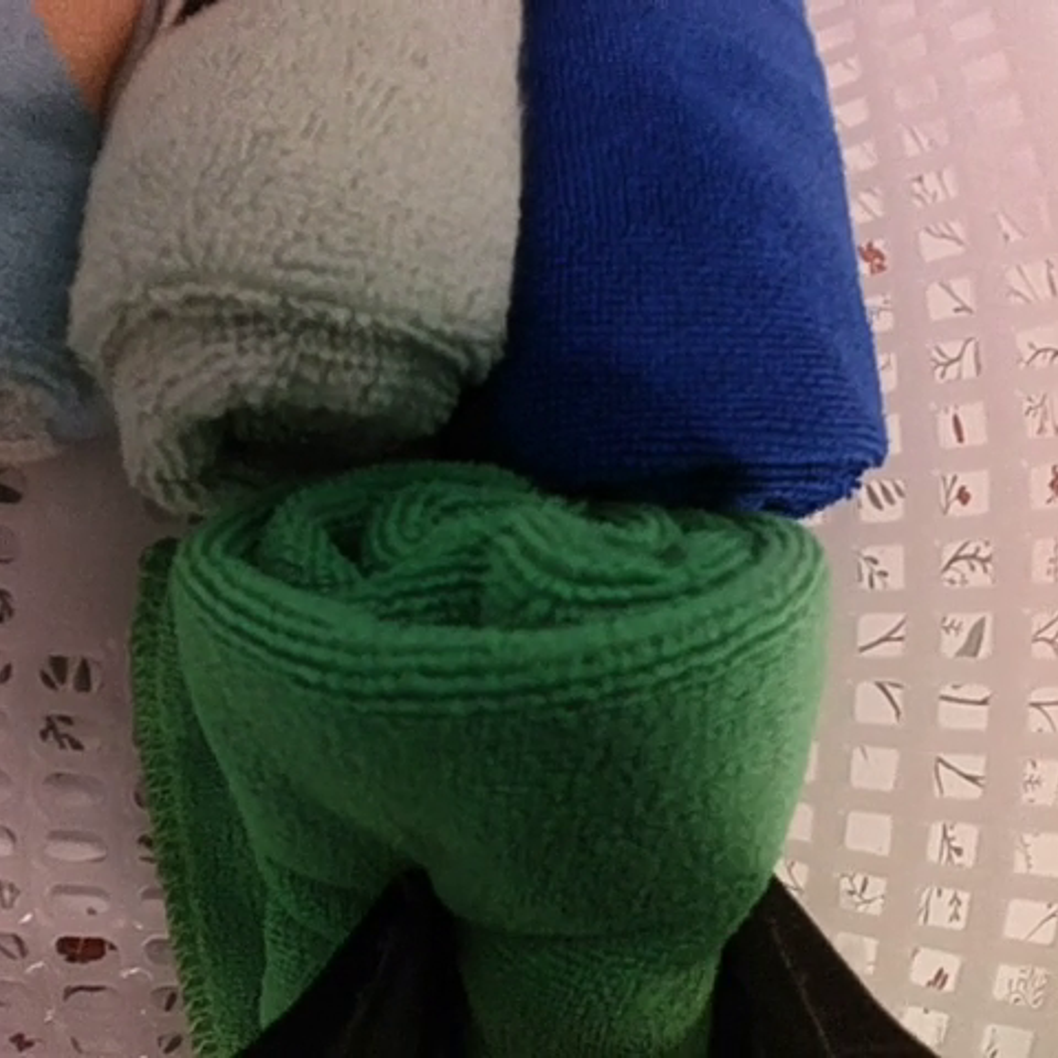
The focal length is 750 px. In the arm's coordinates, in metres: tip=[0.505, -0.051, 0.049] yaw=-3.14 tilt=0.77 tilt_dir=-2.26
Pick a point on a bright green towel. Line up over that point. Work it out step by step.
Bright green towel: at (470, 677)
Spot straight below the gripper: (586, 898)
Error right in the image ≈ -0.029 m
Error up in the image ≈ 0.035 m
Image right, in the arm's axes = (cos(yaw), sin(yaw)) = (cos(-3.14), sin(-3.14)) = (-1.000, -0.002)
Image up, in the arm's axes = (-sin(yaw), cos(yaw)) = (0.002, -1.000)
Move = error right · image right + error up · image up = -0.029 · (-1.000, -0.002) + 0.035 · (0.002, -1.000) = (0.029, -0.035) m
Goal = tip + move = (0.505, -0.051) + (0.029, -0.035) = (0.534, -0.086) m
Length of the move = √(0.029² + (-0.035)²) = 0.045 m
Lined up already (within 0.02 m)? 0.045 ≥ 0.02, so no
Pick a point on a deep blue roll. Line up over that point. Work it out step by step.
Deep blue roll: at (691, 362)
Spot straight below the gripper: (586, 898)
Error right in the image ≈ 0.001 m
Error up in the image ≈ 0.068 m
Image right, in the arm's axes = (cos(yaw), sin(yaw)) = (cos(-3.14), sin(-3.14)) = (-1.000, -0.002)
Image up, in the arm's axes = (-sin(yaw), cos(yaw)) = (0.002, -1.000)
Move = error right · image right + error up · image up = 0.001 · (-1.000, -0.002) + 0.068 · (0.002, -1.000) = (-0.001, -0.068) m
Goal = tip + move = (0.505, -0.051) + (-0.001, -0.068) = (0.504, -0.119) m
Length of the move = √((-0.001)² + (-0.068)²) = 0.068 m
Lined up already (within 0.02 m)? 0.068 ≥ 0.02, so no
